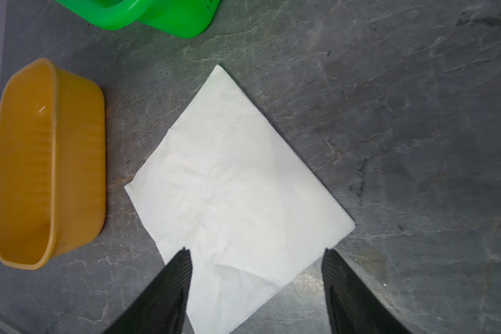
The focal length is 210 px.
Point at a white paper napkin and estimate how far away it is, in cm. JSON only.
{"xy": [226, 196], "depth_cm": 21.7}
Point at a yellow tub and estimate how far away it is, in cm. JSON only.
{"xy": [58, 227], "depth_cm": 23.6}
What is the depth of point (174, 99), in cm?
26.2
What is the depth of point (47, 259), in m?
0.235
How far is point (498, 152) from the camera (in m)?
0.140
